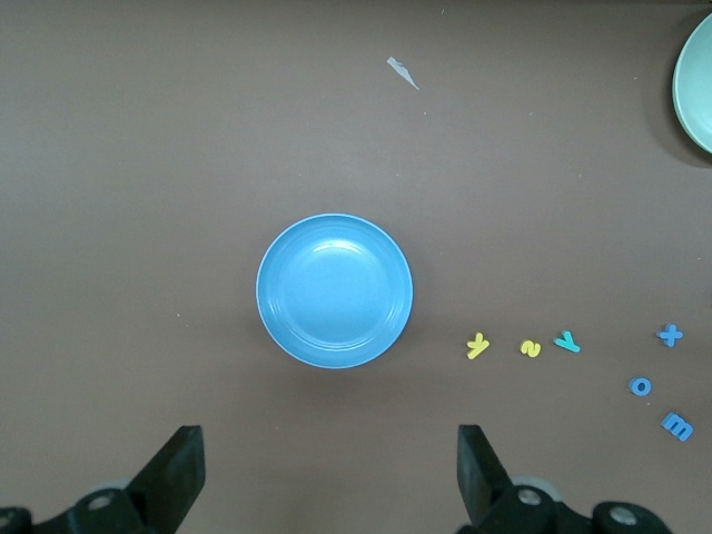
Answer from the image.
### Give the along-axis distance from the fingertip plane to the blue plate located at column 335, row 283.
Around 40.0 centimetres

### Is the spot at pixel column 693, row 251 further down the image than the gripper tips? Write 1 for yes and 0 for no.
0

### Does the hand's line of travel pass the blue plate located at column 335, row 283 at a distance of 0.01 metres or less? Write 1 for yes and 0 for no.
0

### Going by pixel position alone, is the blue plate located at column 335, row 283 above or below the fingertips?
Above

